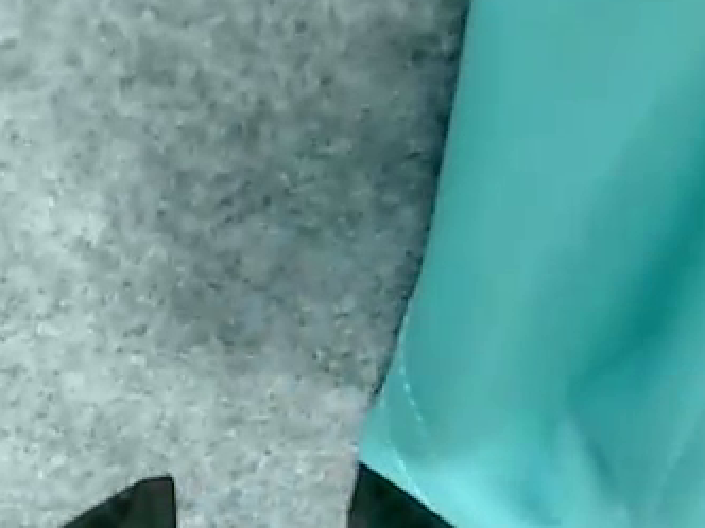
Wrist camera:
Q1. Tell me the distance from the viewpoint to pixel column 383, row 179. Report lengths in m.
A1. 0.133

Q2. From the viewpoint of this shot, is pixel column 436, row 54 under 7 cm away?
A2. No.

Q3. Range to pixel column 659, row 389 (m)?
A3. 0.145

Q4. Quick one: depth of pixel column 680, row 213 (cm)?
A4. 13.7

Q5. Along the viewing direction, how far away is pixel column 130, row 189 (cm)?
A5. 12.7

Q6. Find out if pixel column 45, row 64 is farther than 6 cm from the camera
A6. Yes.

